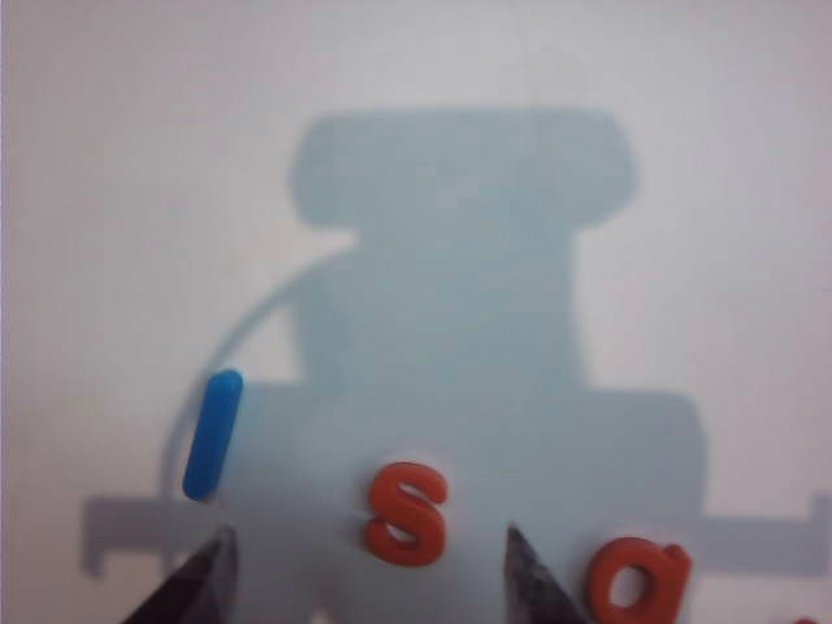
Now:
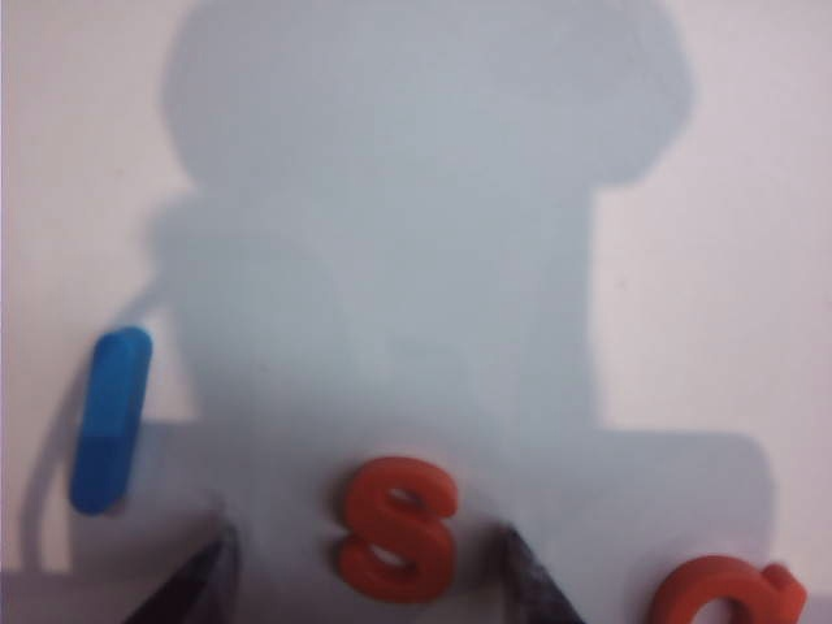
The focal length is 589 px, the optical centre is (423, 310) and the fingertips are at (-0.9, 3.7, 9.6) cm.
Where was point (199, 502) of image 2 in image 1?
[268, 494]
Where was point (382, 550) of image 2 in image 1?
[396, 529]
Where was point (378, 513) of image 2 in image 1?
[393, 502]
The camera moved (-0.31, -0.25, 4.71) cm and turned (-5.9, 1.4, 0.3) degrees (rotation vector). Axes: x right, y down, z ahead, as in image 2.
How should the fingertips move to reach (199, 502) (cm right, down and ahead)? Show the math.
Match in image 1: (268, 494)
Lens distortion: small
With the camera's turn undone = (268, 494) rotated by (5.9, -1.4, -0.3) degrees = (258, 431)
Parallax in y = 431 - 502 = -71 px
Pixels from centre = 431 - 310 = 121 px
Depth = (focal length * move down - pixels from centre * move ahead) / parallax = (589 * (-0.25) - 121 * 4.71) / (-71) = (-147.25 - 569.91) / (-71) = -717.16 / (-71) = 10.1 cm
Right of the camera = (x - centre x) * depth / focal length = (199 - 423) * 10.1 / 589 = -3.8 cm
Down from the camera = (y - centre y) * depth / focal length = (502 - 310) * 10.1 / 589 = 3.3 cm
Offset = (right, down, depth) - fingertips = (-3.8, 3.3, 10.1) - (-0.9, 3.7, 9.6) = (-2.9, -0.4, 0.5) cm
Would the fingertips close on that exact spot? maybe
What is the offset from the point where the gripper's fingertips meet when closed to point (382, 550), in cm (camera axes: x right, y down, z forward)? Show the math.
Match in image 1: (396, 529)
Lens distortion: small
With the camera's turn undone = (396, 529) rotated by (5.9, -1.4, -0.3) degrees = (384, 463)
Parallax in y = 463 - 550 = -87 px
Pixels from centre = 463 - 310 = 153 px
Depth = (focal length * move down - pixels from centre * move ahead) / parallax = (589 * (-0.25) - 153 * 4.71) / (-87) = (-147.25 - 720.63) / (-87) = -867.88 / (-87) = 10.0 cm
Right of the camera = (x - centre x) * depth / focal length = (382 - 423) * 10.0 / 589 = -0.7 cm
Down from the camera = (y - centre y) * depth / focal length = (550 - 310) * 10.0 / 589 = 4.1 cm
Offset = (right, down, depth) - fingertips = (-0.7, 4.1, 10.0) - (-0.9, 3.7, 9.6) = (0.2, 0.4, 0.4) cm
Would the fingertips close on that exact spot? yes
